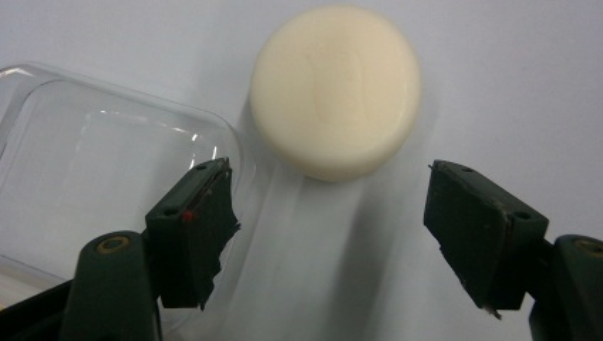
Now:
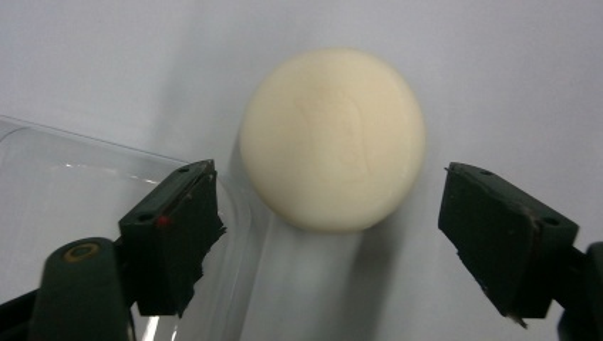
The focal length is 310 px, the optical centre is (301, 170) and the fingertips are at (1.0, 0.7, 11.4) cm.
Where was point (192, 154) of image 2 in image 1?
[210, 101]
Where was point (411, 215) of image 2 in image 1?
[408, 169]
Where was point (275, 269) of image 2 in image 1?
[275, 219]
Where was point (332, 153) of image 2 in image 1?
[333, 96]
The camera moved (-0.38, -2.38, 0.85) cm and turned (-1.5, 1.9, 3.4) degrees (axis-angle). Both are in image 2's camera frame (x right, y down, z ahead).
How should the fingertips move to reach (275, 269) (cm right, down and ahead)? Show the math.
Same point in image 1: (275, 219)
Lens distortion: small
Without the rotation = (275, 219) rotated by (1.5, -1.9, -3.4) degrees = (267, 213)
Disparity in y = 213 - 269 = -56 px
Pixels from centre = 213 - 170 = 43 px
Depth = (focal length * move down - pixels from centre * move ahead) / disparity = (310 * (-2.38) - 43 * 0.85) / (-56) = (-737.8 - 36.55) / (-56) = -774.35 / (-56) = 13.8 cm
Right of the camera = (x - centre x) * depth / focal length = (275 - 301) * 13.8 / 310 = -1.2 cm
Down from the camera = (y - centre y) * depth / focal length = (269 - 170) * 13.8 / 310 = 4.4 cm
From the fingertips = (right, down, depth) - fingertips = (-1.2, 4.4, 13.8) - (1.0, 0.7, 11.4) = (-2.2, 3.7, 2.4) cm
Would closing now pinch that exact spot? no
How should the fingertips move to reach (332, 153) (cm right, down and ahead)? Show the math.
Same point in image 1: (333, 96)
Lens distortion: small
Without the rotation = (333, 96) rotated by (1.5, -1.9, -3.4) degrees = (318, 86)
Disparity in y = 86 - 153 = -67 px
Pixels from centre = 86 - 170 = -84 px
Depth = (focal length * move down - pixels from centre * move ahead) / disparity = (310 * (-2.38) - (-84) * 0.85) / (-67) = (-737.8 - (-71.4)) / (-67) = -666.4 / (-67) = 9.9 cm
Right of the camera = (x - centre x) * depth / focal length = (332 - 301) * 9.9 / 310 = 1.0 cm
Down from the camera = (y - centre y) * depth / focal length = (153 - 170) * 9.9 / 310 = -0.5 cm
From the fingertips = (right, down, depth) - fingertips = (1.0, -0.5, 9.9) - (1.0, 0.7, 11.4) = (0.0, -1.2, -1.5) cm
Would closing now pinch that exact spot? maybe
